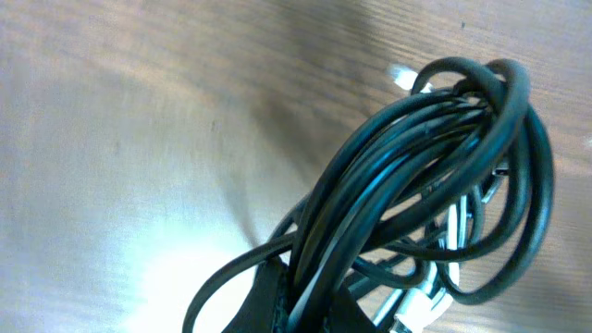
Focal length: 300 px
Checking the spot at (335, 225) against the spot at (178, 105), the one with less depth is the spot at (335, 225).
The spot at (200, 170) lies at a distance from the spot at (545, 283) of about 364 millimeters.
The vector from the spot at (275, 277) to the spot at (335, 225) has a length of 21 millimeters.
In this photo, of the spot at (131, 252) and the spot at (275, 277), the one closer to the camera is the spot at (275, 277).
In terms of distance to the camera, between the spot at (545, 283) and the spot at (141, 203) the larger belongs to the spot at (545, 283).
The depth at the spot at (200, 170) is 241 millimeters.
The straight-line distance between the spot at (141, 203) and the spot at (178, 105) is 81 millimeters.
